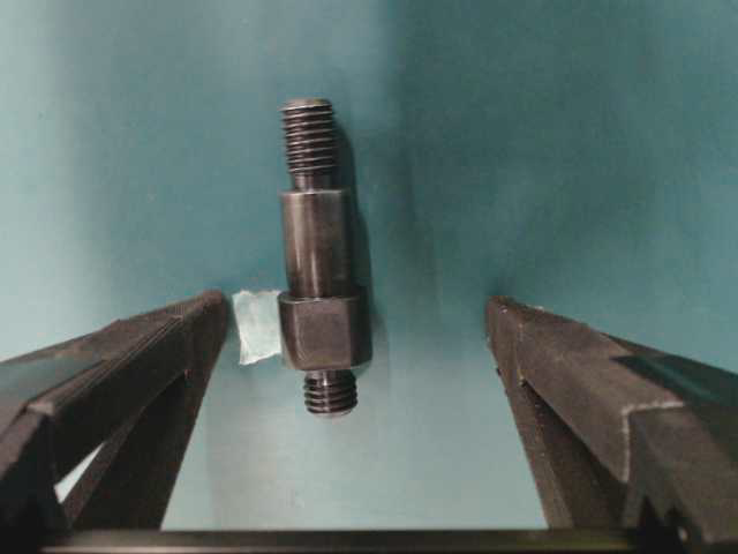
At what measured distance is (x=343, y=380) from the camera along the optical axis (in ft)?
0.523

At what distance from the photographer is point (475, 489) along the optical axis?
17.6 centimetres

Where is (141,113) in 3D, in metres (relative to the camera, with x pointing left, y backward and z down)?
(0.046, -0.155, -0.036)

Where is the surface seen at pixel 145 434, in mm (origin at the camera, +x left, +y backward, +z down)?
(37, -126, 25)

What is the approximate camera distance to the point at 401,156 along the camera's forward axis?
0.157m

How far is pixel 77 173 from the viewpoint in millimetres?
157

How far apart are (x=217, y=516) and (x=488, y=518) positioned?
0.064m

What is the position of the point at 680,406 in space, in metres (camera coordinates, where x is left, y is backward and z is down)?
(-0.036, -0.084, 0.013)

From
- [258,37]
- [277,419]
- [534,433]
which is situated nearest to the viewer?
[534,433]

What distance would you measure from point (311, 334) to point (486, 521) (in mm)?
66

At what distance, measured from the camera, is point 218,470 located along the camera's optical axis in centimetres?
17.5

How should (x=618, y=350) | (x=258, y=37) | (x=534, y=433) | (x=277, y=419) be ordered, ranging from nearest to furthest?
(x=618, y=350), (x=534, y=433), (x=258, y=37), (x=277, y=419)

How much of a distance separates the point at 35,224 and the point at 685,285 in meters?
0.142

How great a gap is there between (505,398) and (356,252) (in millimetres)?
48

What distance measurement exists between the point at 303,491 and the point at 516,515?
0.051 m

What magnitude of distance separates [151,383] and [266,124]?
6.4 centimetres

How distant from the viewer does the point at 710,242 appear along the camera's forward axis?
16.2 centimetres

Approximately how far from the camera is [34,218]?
0.160m

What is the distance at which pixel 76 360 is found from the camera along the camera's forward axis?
0.328 ft

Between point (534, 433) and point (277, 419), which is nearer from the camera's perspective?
point (534, 433)

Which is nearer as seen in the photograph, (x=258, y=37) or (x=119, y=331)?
(x=119, y=331)

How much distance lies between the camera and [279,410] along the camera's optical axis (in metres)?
0.171

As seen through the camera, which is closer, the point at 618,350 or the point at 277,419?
the point at 618,350
